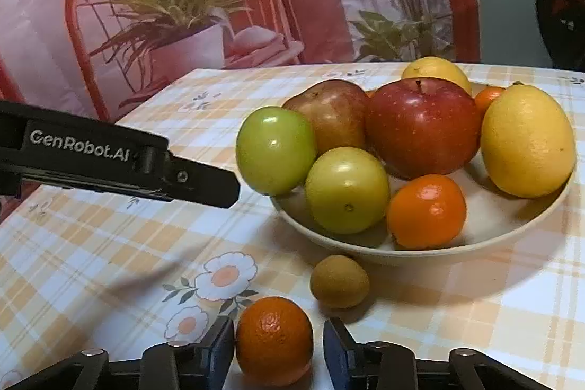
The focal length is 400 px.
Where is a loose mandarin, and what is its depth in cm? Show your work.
Location: (274, 339)
Edges: (274, 296), (274, 387)
Size in pixels = 387 − 296 = 91 px
Real size ≈ 3.3 cm
Depth = focal length × real size / size in pixels = 400 × 3.3 / 91 = 14.5 cm
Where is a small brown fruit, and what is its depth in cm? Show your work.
Location: (338, 281)
Edges: (322, 259), (356, 307)
Size in pixels = √((356 − 322)² + (307 − 259)²) = 59 px
Real size ≈ 2.7 cm
Depth = focal length × real size / size in pixels = 400 × 2.7 / 59 = 18.3 cm
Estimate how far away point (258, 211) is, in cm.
27.3
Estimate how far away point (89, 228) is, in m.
0.34
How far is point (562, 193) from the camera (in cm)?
15.8
